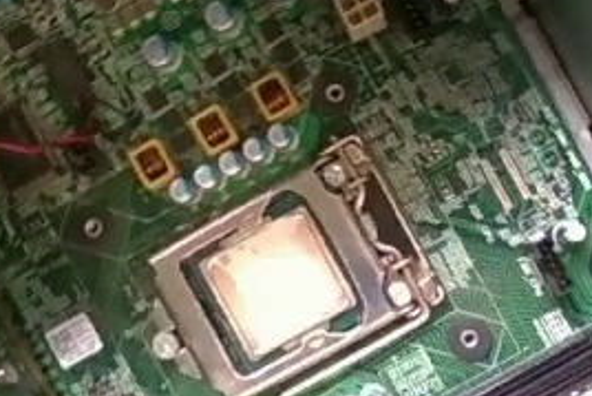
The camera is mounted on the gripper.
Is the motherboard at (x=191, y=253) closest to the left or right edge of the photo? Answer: Left
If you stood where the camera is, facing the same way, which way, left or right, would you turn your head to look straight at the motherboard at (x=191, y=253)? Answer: Left
